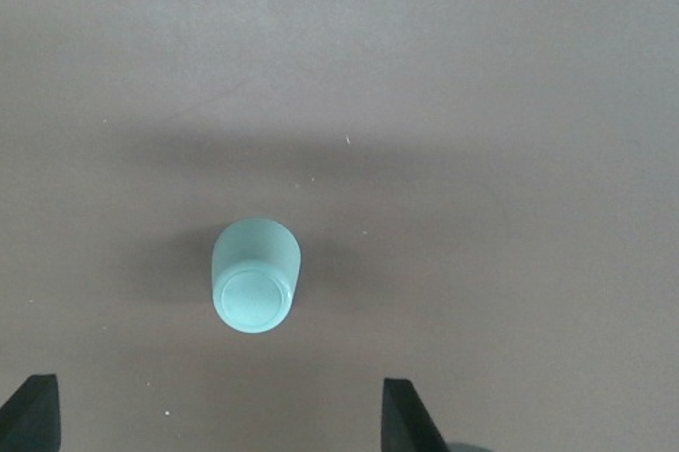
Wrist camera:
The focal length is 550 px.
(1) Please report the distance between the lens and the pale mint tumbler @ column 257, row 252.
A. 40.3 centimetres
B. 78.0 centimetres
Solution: A. 40.3 centimetres
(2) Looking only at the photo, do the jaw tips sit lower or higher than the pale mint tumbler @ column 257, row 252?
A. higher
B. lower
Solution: B. lower
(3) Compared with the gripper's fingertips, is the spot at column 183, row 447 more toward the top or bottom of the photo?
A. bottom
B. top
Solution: A. bottom
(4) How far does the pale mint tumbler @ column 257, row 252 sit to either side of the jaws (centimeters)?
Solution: 0.9 centimetres right
